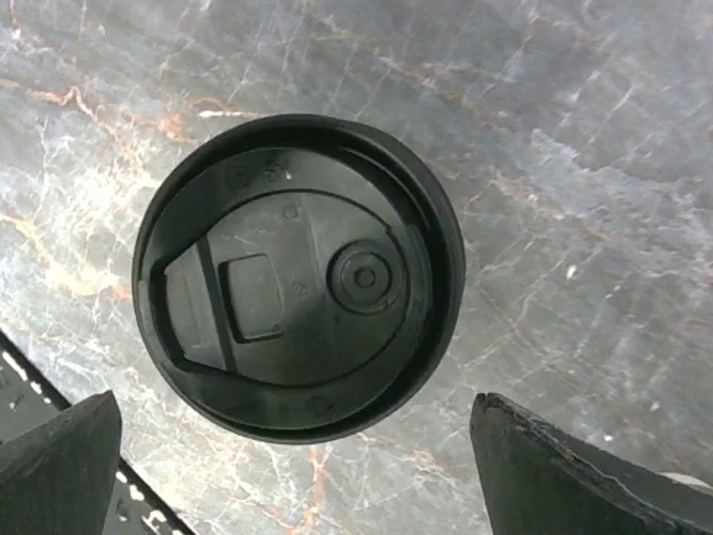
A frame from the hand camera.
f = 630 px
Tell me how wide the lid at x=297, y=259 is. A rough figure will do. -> 0.09 m.
